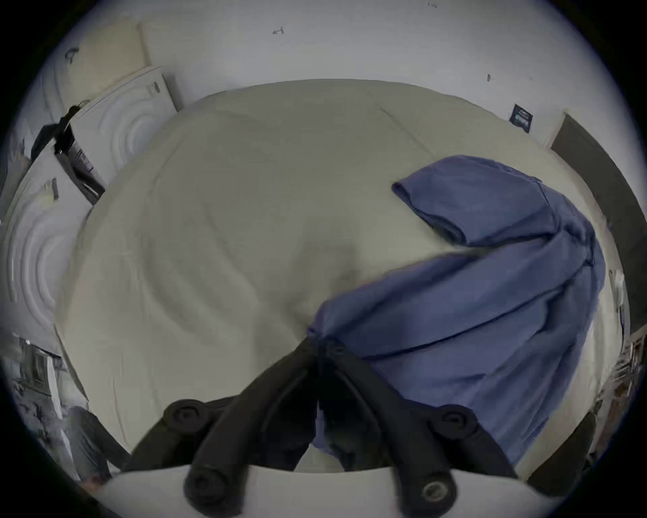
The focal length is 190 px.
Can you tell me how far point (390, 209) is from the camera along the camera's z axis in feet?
0.52

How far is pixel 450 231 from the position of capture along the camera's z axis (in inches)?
5.62

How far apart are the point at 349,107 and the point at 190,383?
46.2 cm

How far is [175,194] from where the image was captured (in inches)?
7.84

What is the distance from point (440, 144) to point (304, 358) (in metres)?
0.32

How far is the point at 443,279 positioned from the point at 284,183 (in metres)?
0.17

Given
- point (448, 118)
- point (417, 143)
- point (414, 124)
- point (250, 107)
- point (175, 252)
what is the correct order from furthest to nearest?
point (250, 107)
point (448, 118)
point (414, 124)
point (417, 143)
point (175, 252)

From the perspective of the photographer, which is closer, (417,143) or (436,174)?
(436,174)

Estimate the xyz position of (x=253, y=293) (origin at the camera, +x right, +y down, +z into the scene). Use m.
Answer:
(-0.051, 0.024, 0.131)

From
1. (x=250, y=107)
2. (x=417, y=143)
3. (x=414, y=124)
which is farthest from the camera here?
(x=250, y=107)

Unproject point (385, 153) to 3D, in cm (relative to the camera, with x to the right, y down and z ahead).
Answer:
(7.5, -12.8, 20.1)

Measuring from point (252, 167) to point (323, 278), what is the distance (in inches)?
6.53

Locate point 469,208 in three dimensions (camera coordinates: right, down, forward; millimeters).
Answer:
(142, -50, 147)

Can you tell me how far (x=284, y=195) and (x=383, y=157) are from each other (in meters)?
0.12

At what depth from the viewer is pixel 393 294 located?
127 mm

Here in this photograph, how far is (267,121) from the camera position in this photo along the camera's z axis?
27.6cm

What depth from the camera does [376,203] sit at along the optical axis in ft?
0.53

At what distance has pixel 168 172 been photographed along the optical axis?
0.765 ft

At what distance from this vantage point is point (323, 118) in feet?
0.87

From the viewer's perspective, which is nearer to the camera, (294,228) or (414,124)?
(294,228)

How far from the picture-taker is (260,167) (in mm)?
201

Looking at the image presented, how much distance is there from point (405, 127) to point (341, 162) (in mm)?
166
